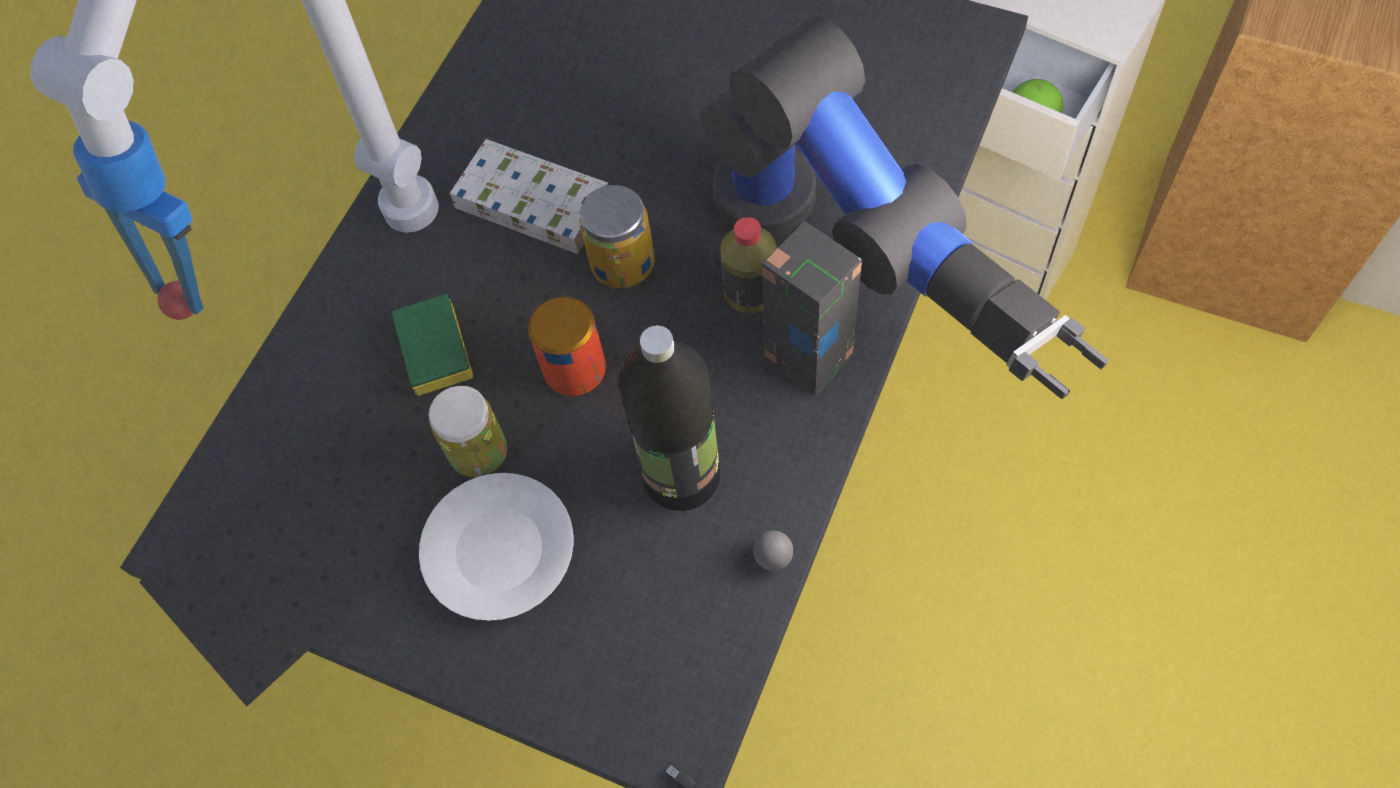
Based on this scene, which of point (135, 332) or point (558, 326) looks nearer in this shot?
point (558, 326)

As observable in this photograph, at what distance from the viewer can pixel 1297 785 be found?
2051 mm

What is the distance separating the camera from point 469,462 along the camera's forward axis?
1.416m

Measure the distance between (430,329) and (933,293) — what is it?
1.943 feet

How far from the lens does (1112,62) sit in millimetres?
1852

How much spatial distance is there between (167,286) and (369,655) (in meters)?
0.437

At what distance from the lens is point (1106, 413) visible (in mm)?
2364

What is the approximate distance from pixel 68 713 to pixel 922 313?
1.704 metres

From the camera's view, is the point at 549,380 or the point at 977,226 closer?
the point at 549,380

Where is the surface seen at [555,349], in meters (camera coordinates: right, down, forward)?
(-0.158, -0.049, 1.402)

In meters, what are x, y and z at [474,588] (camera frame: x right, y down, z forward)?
(-0.245, 0.211, 1.394)

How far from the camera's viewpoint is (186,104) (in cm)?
283.4

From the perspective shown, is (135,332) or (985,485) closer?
(985,485)

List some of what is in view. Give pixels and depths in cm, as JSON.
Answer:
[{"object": "sponge", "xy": [432, 344], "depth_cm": 150.9}, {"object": "jar", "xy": [617, 236], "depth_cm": 146.4}]

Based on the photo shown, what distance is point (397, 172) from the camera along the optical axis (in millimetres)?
1513

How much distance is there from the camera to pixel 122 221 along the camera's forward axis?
1.226 m

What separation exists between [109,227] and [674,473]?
1.875 m

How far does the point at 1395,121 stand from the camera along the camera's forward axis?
6.159 feet
